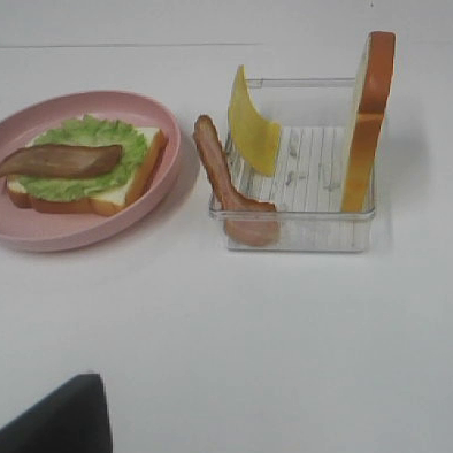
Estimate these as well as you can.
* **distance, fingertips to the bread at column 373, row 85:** 0.337 metres
